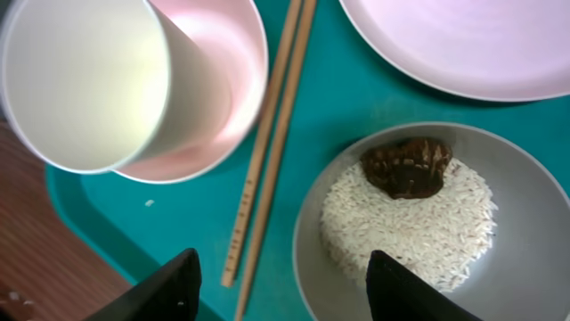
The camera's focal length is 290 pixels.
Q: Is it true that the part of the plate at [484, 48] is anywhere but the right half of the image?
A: no
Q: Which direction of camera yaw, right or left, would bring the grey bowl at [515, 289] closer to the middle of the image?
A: right
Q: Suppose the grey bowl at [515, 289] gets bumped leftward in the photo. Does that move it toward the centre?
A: yes
